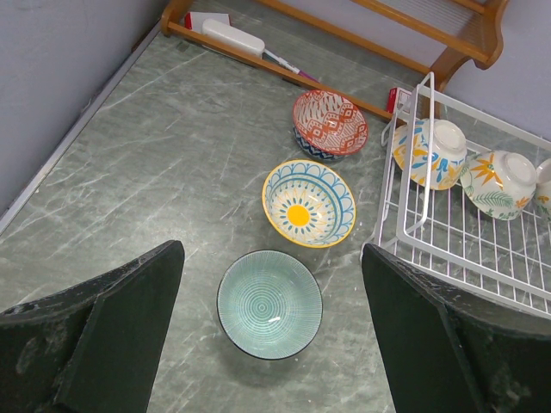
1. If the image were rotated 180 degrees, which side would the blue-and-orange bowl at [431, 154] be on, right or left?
Left.
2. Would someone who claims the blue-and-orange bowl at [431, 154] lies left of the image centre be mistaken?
Yes.
